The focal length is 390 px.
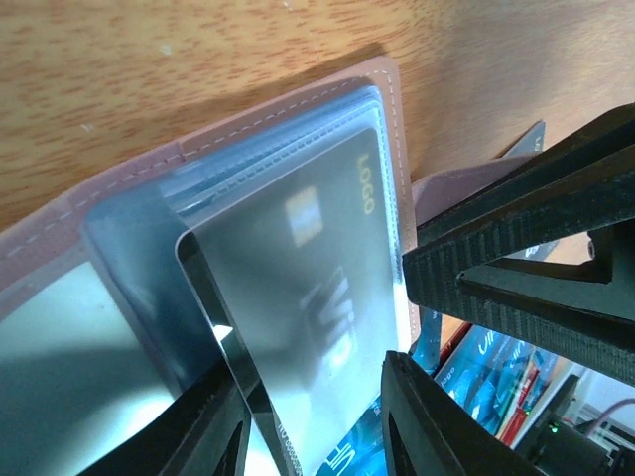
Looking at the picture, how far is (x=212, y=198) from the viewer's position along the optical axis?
7.3cm

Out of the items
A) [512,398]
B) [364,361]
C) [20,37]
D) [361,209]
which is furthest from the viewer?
[512,398]

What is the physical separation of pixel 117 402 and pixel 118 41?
0.067 metres

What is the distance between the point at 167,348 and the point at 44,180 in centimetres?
3.9

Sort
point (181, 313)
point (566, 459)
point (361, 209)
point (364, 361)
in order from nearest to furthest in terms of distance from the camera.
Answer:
point (181, 313)
point (361, 209)
point (364, 361)
point (566, 459)

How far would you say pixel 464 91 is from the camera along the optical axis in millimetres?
126

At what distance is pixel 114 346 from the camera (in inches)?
2.87

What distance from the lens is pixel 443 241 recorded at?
0.105m

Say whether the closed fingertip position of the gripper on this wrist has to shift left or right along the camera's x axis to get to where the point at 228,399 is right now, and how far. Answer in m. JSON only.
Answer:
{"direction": "left", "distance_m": 0.018}

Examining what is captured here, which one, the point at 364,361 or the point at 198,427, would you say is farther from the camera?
the point at 364,361

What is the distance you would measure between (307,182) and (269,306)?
28 mm

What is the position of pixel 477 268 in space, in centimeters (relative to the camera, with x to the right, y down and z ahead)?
(4.7, 1.0, 11.2)

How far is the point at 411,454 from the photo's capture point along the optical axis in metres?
0.075

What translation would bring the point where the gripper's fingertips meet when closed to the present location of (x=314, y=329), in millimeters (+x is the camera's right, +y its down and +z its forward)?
(-1, -10, 3)

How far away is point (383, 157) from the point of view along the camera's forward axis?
99mm

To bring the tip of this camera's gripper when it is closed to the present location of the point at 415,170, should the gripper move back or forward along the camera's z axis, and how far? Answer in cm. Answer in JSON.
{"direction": "forward", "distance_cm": 2.8}

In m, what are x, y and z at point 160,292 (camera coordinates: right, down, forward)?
(-0.029, 0.011, 0.074)

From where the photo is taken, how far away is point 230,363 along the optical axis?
83mm

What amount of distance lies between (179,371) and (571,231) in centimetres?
9.2

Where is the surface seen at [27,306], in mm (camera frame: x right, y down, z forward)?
(-47, 12, 62)

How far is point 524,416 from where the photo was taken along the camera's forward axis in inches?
15.38

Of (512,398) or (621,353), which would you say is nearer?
(621,353)

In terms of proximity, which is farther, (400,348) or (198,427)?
(400,348)

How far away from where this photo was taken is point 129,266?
6.9cm

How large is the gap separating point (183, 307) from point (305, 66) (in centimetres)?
5.7

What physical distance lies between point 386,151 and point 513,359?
228 millimetres

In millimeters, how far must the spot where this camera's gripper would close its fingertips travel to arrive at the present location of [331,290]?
21
